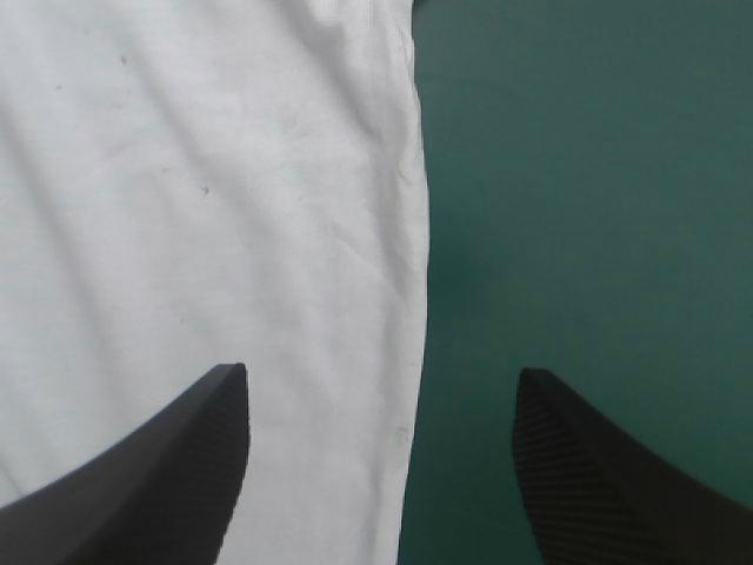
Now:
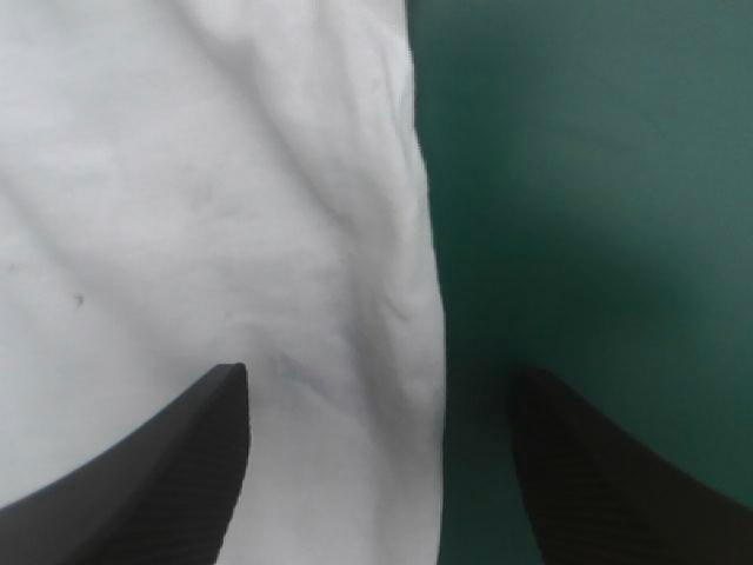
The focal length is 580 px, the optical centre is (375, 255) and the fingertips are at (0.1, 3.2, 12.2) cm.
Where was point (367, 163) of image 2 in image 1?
[392, 94]
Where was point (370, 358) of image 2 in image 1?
[385, 219]
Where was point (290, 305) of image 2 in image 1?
[338, 191]
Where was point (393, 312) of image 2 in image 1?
[402, 179]
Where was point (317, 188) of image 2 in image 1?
[360, 113]
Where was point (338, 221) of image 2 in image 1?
[370, 135]
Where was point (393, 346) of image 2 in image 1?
[402, 202]
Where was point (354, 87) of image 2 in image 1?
[390, 49]
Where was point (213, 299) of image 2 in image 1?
[292, 186]
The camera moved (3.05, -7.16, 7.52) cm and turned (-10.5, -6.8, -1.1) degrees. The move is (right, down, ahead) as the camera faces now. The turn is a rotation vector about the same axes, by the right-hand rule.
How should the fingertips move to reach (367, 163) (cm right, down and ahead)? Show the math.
Same point in image 1: (392, 94)
Lens distortion: small
With the camera's turn undone = (392, 94) rotated by (10.5, 6.8, 1.1) degrees = (470, -30)
Shift in y = -30 − 163 = -193 px
Pixels from centre = -30 − 255 = -285 px
Depth = (focal length × move down − pixels from centre × move ahead) ÷ shift = (580 × (-7.16) − (-285) × 7.52) ÷ (-193) = (-4152.8 − (-2143.2)) ÷ (-193) = -2009.6 ÷ (-193) = 10.4 cm
Right of the camera = (x − centre x) × depth ÷ focal length = (367 − 375) × 10.4 ÷ 580 = -0.1 cm
Down from the camera = (y − centre y) × depth ÷ focal length = (163 − 255) × 10.4 ÷ 580 = -1.6 cm
From the fingertips = (right, down, depth) − fingertips = (-0.1, -1.6, 10.4) − (0.1, 3.2, 12.2) = (-0.2, -4.8, -1.8) cm
Between the fingers? no
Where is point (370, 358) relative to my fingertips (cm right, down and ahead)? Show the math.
Same point in image 1: (385, 219)
Lens distortion: small
With the camera's turn undone = (385, 219) rotated by (10.5, 6.8, 1.1) degrees = (458, 110)
Shift in y = 110 − 358 = -248 px
Pixels from centre = 110 − 255 = -145 px
Depth = (focal length × move down − pixels from centre × move ahead) ÷ shift = (580 × (-7.16) − (-145) × 7.52) ÷ (-248) = (-4152.8 − (-1090.4)) ÷ (-248) = -3062.4 ÷ (-248) = 12.3 cm
Right of the camera = (x − centre x) × depth ÷ focal length = (370 − 375) × 12.3 ÷ 580 = -0.1 cm
Down from the camera = (y − centre y) × depth ÷ focal length = (358 − 255) × 12.3 ÷ 580 = 2.2 cm
From the fingertips = (right, down, depth) − fingertips = (-0.1, 2.2, 12.3) − (0.1, 3.2, 12.2) = (-0.2, -1.0, 0.1) cm
Between the fingers? yes
